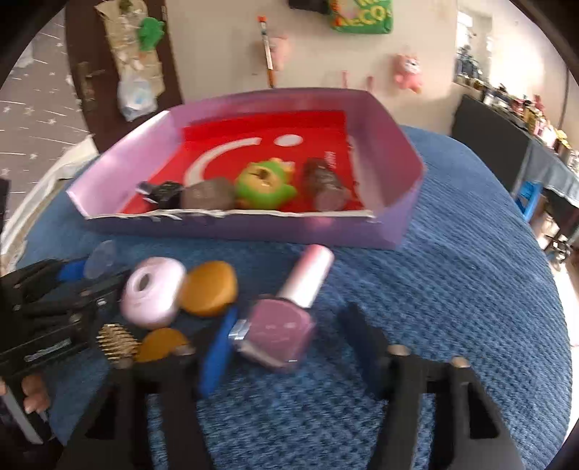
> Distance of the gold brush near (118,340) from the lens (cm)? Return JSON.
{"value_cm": 9.6}
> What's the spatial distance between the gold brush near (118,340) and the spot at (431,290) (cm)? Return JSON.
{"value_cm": 20.1}
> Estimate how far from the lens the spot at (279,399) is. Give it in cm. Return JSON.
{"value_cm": 9.6}
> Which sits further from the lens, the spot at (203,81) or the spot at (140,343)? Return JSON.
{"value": "spot at (203,81)"}
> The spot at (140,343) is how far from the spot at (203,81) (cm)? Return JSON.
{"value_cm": 155.8}
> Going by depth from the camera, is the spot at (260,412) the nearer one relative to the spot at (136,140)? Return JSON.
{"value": true}
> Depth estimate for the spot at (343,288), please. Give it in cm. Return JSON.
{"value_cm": 13.3}
